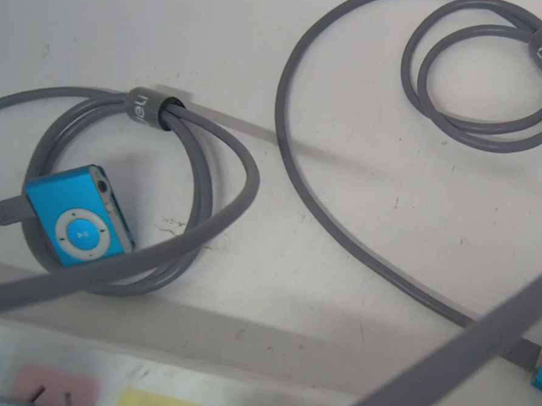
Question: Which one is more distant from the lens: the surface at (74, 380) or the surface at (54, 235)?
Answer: The surface at (54, 235)

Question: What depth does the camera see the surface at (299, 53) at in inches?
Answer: 9.4 in

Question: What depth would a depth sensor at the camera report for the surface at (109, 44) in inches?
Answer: 11.1 in

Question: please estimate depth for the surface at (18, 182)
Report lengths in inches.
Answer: 10.1 in

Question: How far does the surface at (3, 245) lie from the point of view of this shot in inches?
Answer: 9.5 in

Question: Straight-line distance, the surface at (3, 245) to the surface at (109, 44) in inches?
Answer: 4.8 in

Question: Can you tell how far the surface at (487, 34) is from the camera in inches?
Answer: 8.4 in

